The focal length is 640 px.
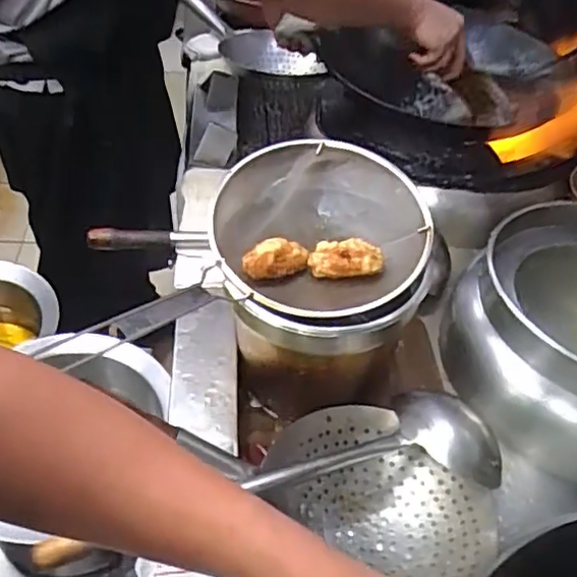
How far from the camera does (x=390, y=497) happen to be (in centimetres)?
73.4

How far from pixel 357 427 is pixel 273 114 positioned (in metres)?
0.746

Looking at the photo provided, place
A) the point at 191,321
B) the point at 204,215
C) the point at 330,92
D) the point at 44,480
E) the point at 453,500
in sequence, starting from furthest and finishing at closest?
the point at 330,92 > the point at 204,215 > the point at 191,321 > the point at 453,500 > the point at 44,480

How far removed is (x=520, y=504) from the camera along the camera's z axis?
0.740 meters

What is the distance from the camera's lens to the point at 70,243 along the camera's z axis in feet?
3.473

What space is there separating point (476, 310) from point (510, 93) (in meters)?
0.403

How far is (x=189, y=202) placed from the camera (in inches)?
38.63

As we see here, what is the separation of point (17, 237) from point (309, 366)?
61.66 inches

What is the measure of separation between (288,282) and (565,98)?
58.1 centimetres

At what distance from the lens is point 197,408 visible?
28.46 inches

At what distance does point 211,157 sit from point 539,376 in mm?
563

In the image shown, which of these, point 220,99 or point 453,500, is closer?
point 453,500

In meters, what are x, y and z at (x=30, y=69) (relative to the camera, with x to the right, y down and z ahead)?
(-0.345, -0.292, 0.838)

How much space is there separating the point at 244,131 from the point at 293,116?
0.141 metres

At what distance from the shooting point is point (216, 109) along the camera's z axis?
1.115 meters

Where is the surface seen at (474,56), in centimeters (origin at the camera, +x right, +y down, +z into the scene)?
(33.5, -41.8, 114.5)

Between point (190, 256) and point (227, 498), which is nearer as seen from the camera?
point (227, 498)

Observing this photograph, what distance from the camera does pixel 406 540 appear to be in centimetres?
69.9

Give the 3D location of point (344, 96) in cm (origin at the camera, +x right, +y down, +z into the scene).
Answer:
(9.4, -32.4, 107.0)

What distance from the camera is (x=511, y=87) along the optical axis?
104.2cm

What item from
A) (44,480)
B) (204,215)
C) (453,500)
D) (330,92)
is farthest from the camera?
(330,92)

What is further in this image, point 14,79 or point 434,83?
point 434,83

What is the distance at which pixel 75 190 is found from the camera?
3.146 ft
